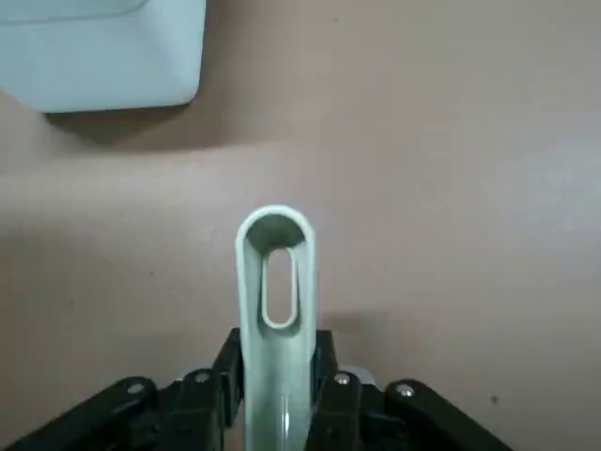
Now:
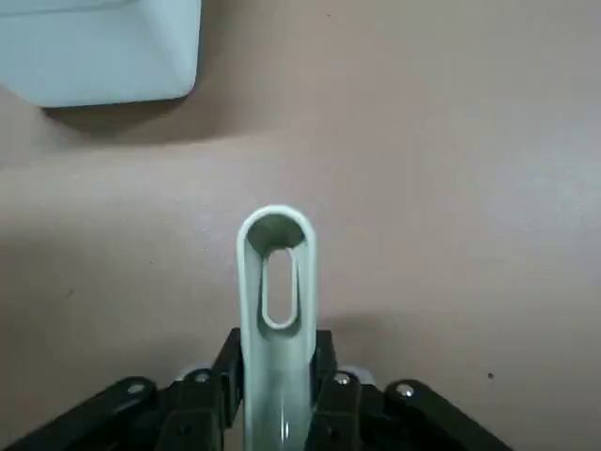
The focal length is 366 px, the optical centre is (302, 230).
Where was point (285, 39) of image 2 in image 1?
[290, 45]
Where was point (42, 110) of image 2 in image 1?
[43, 115]
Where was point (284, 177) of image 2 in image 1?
[286, 186]
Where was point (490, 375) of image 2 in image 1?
[494, 393]
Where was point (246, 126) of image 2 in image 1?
[249, 134]
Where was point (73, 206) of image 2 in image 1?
[74, 213]
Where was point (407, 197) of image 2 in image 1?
[411, 209]
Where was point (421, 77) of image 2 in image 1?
[427, 86]
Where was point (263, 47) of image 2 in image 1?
[267, 53]
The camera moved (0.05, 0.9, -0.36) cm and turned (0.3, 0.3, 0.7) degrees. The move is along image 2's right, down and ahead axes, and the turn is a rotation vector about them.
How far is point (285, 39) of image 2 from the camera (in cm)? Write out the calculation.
Same point in image 1: (290, 45)
Lens distortion: small
With the camera's turn undone = (290, 45) rotated by (-0.3, -0.3, -0.7) degrees = (286, 48)
Disparity in y = 48 - 39 = 9 px, too small to triangulate
Depth by eye ≈ 30.3 cm
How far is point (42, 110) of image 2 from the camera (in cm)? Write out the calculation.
Same point in image 1: (43, 115)
Lens distortion: small
With the camera's turn undone = (43, 115) rotated by (-0.3, -0.3, -0.7) degrees = (39, 120)
Disparity in y = 120 - 110 = 10 px
Pixels from centre = 120 - 230 = -110 px
Depth = (focal length × move down - pixels from centre × move ahead) / disparity = (366 × 0.9 - (-110) × (-0.36)) / 10 = (329.4 - 39.6) / 10 = 289.8 / 10 = 29.0 cm
